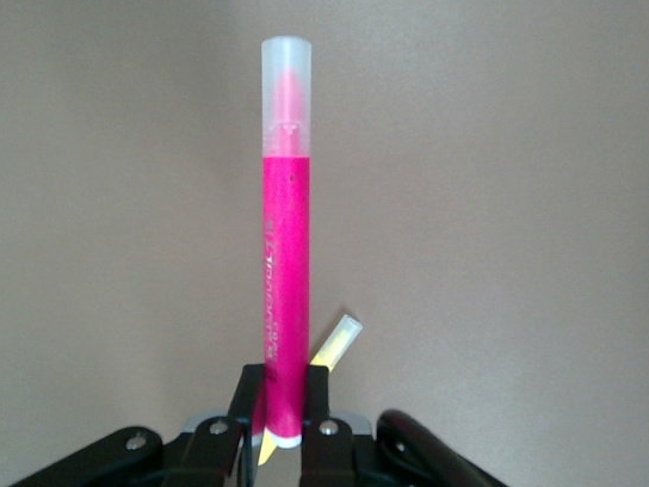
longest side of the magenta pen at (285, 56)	4.9 in.
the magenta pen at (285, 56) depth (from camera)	5.2 in.
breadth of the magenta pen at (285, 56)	0.5 in.
